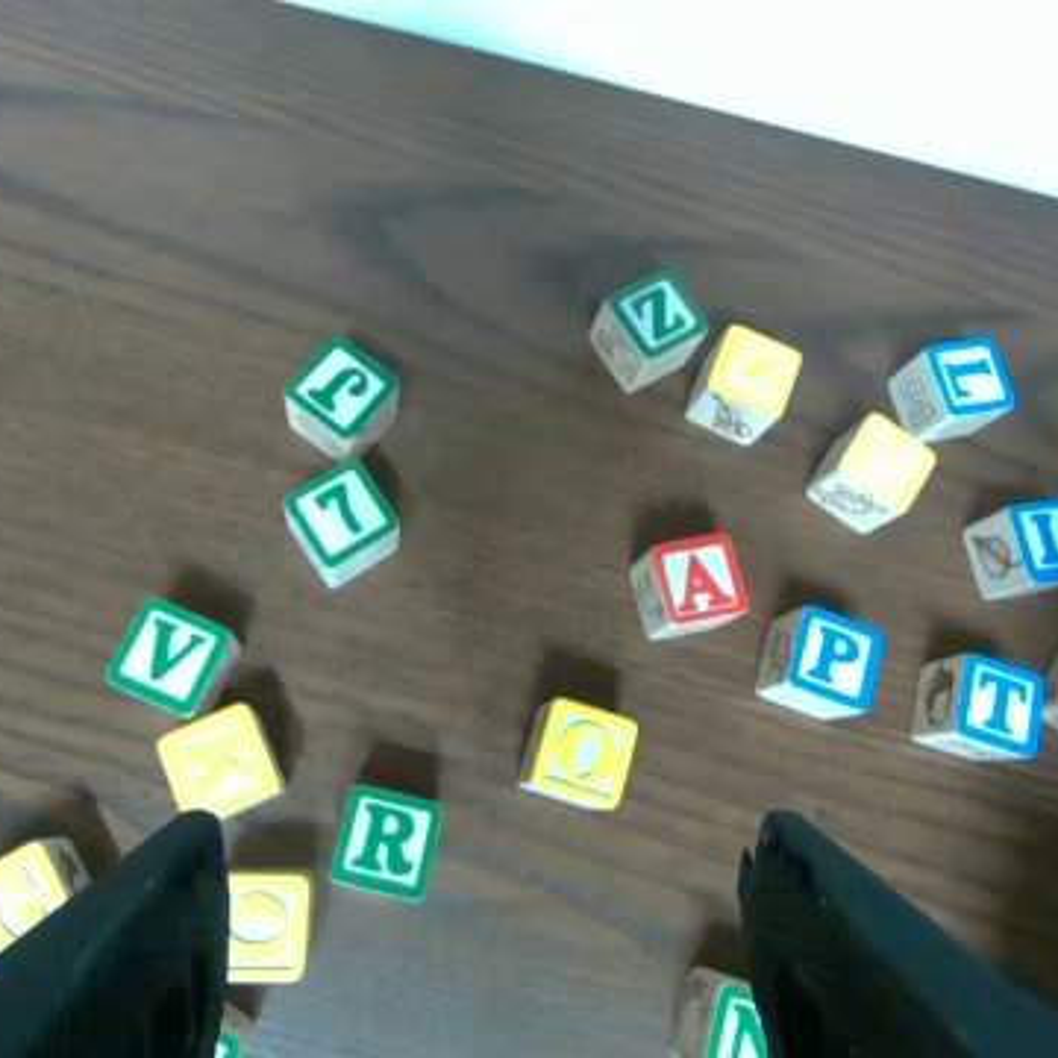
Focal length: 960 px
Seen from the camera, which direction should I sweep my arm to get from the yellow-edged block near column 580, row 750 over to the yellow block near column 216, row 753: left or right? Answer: left
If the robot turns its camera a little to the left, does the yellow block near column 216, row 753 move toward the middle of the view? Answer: yes
